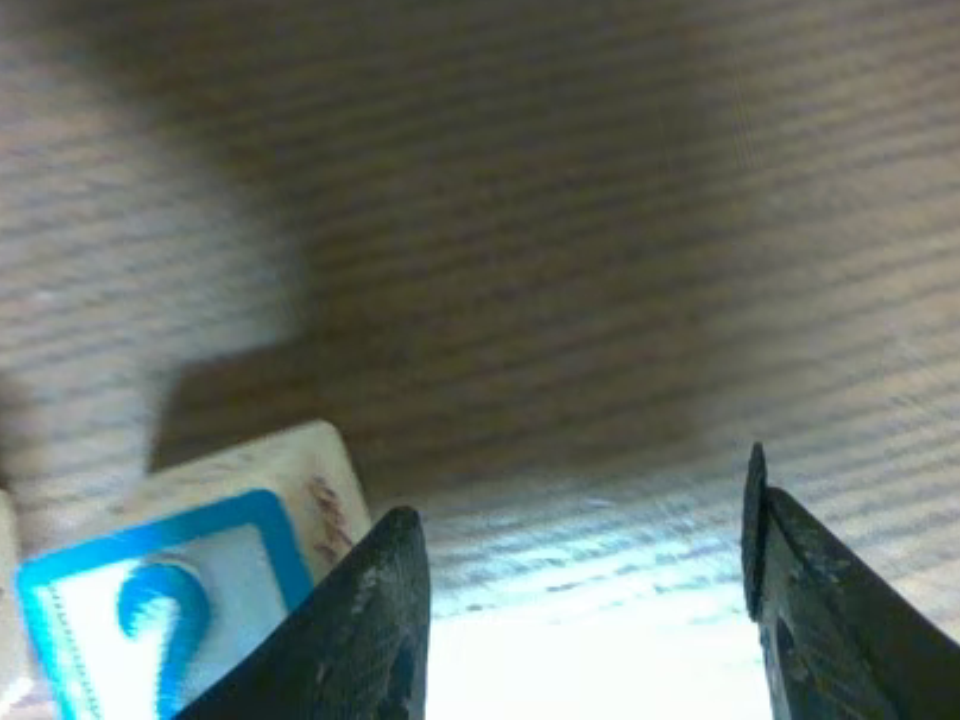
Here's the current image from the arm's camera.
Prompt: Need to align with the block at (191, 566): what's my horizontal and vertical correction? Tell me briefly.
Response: You'd go 1.6 inches left and 0.4 inches up.

